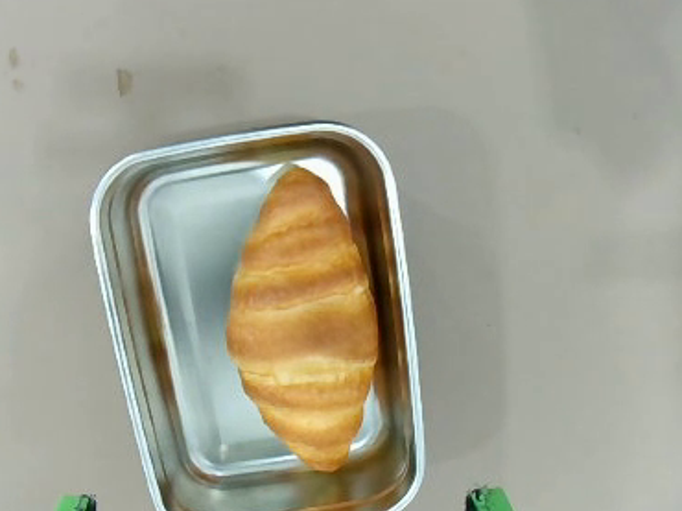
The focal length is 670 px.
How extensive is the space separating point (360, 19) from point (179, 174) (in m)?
0.115

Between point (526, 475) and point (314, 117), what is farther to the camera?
point (526, 475)

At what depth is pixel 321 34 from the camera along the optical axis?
1.021 ft

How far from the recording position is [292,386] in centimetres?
29.4

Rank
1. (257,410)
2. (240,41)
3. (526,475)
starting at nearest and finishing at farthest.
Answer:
1. (240,41)
2. (257,410)
3. (526,475)

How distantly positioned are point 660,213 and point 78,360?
326 mm

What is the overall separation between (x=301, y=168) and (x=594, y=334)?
186 millimetres

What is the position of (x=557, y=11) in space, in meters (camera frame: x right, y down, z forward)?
(0.114, -0.126, 0.321)

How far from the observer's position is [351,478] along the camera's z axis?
1.081 ft

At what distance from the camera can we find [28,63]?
0.976 feet

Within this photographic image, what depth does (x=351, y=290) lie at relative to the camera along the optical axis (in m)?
0.289

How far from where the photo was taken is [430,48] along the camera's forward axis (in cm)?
31.8

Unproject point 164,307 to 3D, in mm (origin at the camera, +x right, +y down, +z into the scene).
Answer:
(-87, 25, 324)

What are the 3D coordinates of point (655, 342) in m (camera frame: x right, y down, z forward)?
(0.184, 0.046, 0.359)

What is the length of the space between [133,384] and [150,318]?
0.040 m

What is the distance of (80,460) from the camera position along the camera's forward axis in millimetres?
335

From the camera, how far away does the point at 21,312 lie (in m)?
0.318

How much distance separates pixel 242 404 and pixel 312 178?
0.125 meters

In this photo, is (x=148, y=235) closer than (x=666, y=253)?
Yes

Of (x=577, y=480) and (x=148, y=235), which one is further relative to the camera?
(x=577, y=480)

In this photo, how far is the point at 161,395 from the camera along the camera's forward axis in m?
0.324

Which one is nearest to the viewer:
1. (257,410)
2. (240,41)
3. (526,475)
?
(240,41)

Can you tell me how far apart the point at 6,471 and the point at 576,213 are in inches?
13.59
